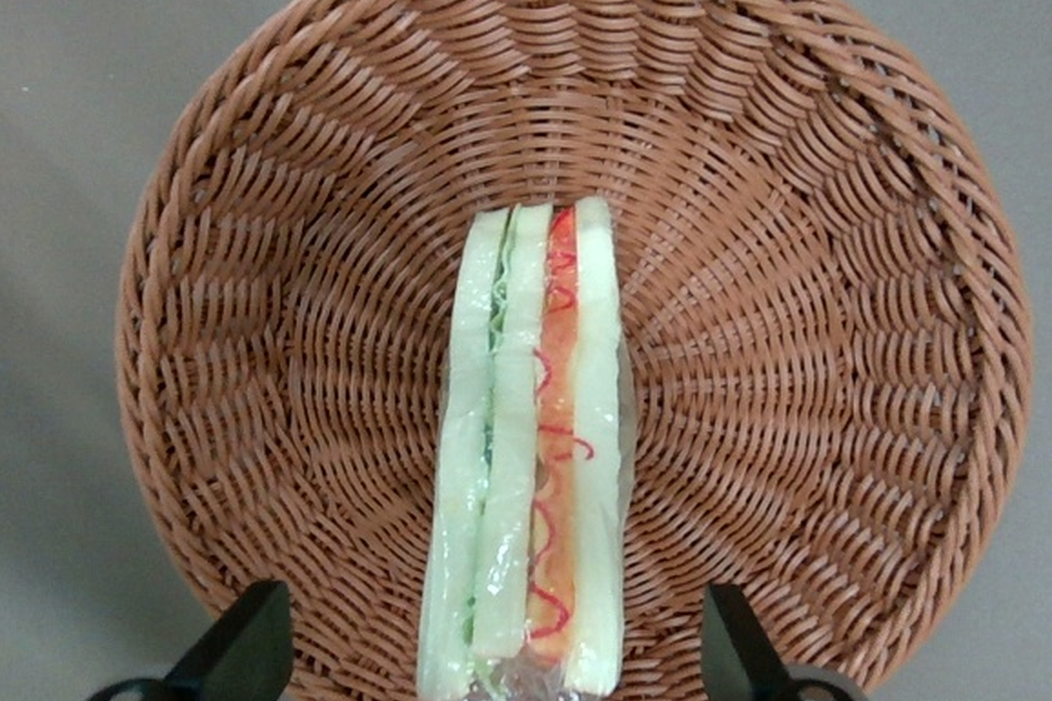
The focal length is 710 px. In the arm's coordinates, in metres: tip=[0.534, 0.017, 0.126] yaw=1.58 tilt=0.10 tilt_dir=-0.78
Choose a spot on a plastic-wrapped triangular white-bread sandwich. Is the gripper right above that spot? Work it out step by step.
Plastic-wrapped triangular white-bread sandwich: pixel (523, 470)
Where the gripper would land: (507, 571)
Gap right in the image ≈ 0.002 m
Gap up in the image ≈ 0.019 m
Image right, in the arm's axes = (cos(yaw), sin(yaw)) = (cos(1.58), sin(1.58)) = (-0.009, 1.000)
Image up, in the arm's axes = (-sin(yaw), cos(yaw)) = (-1.000, -0.009)
Move = gap right × image right + gap up × image up = 0.002 × (-0.009, 1.000) + 0.019 × (-1.000, -0.009) = (-0.019, 0.002) m
Goal = tip + move = (0.534, 0.017) + (-0.019, 0.002) = (0.515, 0.019) m
Distance to move = √((-0.019)² + 0.002²) = 0.019 m
Lined up (within 0.02 m)? 0.019 < 0.02, so yes
